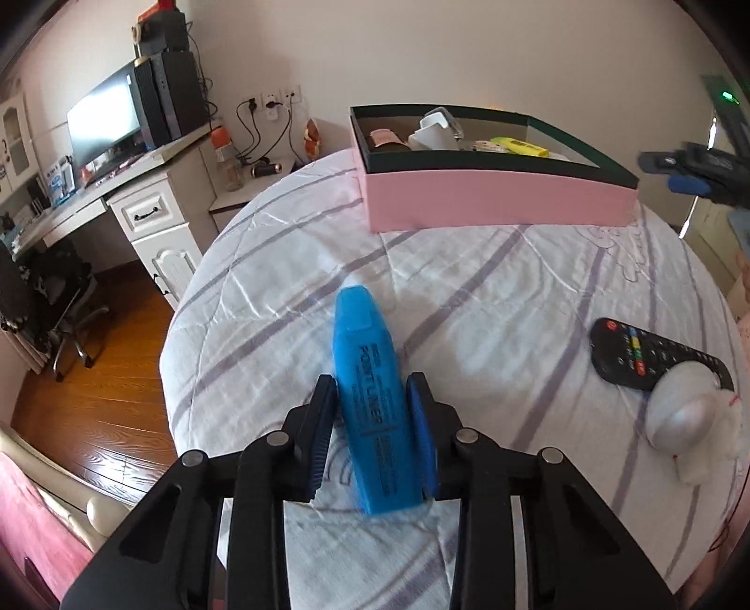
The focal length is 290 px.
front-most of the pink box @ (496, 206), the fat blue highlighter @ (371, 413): fat blue highlighter
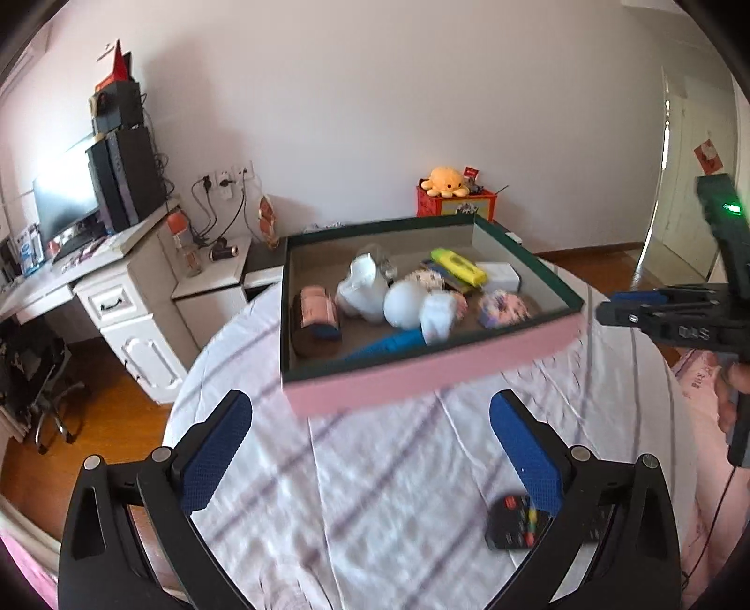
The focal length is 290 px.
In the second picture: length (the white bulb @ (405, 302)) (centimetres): 4.7
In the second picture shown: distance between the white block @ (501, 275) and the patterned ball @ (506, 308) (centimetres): 6.7
